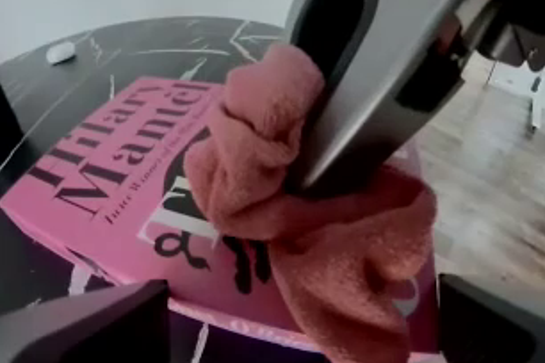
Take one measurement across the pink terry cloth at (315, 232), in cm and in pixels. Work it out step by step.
True size ≈ 6.4 cm
Edge pixels: (273, 270), (391, 165)
Size in the image = √((391 − 273)² + (270 − 165)²) = 158 px
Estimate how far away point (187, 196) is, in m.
0.124
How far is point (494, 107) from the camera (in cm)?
184.1
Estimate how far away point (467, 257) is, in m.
0.948
